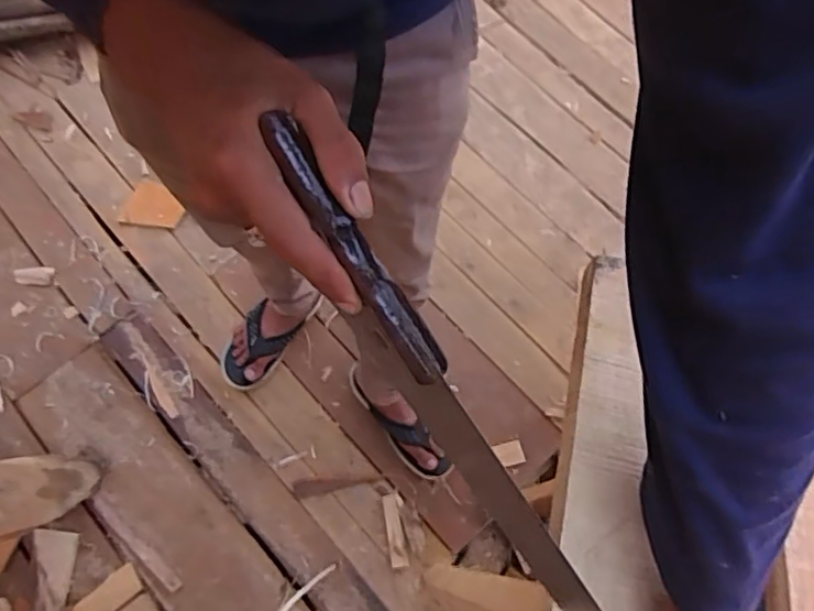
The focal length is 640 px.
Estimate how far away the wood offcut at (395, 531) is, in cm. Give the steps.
Endpoints: (391, 492), (401, 569)
Real span ≈ 13.7 cm
Apparent span = √((401 - 391)² + (569 - 492)²) = 78 px
Distance = focal length × real span / apparent span = 640 × 13.7 / 78 = 112.4 cm
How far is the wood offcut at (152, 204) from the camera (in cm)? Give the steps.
Endpoints: (120, 209), (184, 209)
Real span ≈ 13.4 cm
Apparent span = 184 - 120 = 64 px
Distance = focal length × real span / apparent span = 640 × 13.4 / 64 = 134.0 cm
